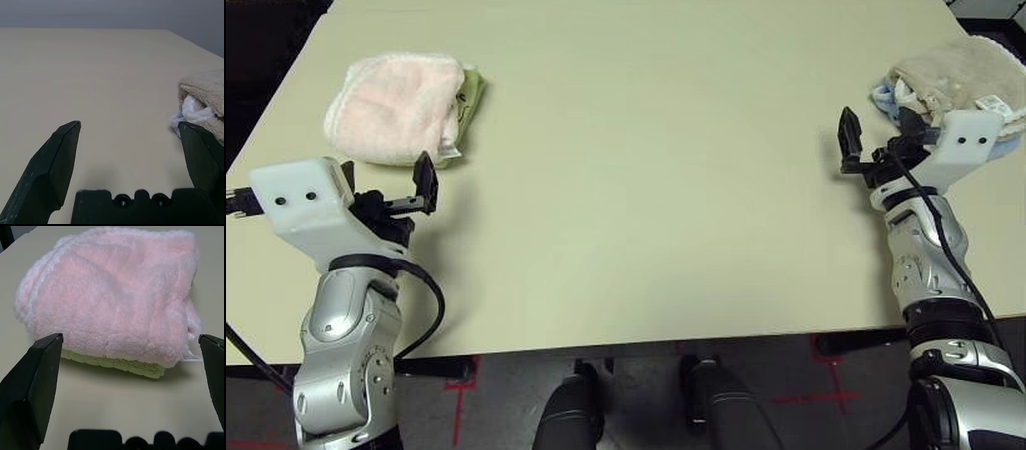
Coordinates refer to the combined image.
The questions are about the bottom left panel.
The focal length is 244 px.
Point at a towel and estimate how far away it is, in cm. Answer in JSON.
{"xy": [114, 292], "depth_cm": 17.4}
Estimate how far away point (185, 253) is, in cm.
22.6
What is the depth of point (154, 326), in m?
0.157
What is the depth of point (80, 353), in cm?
17.8
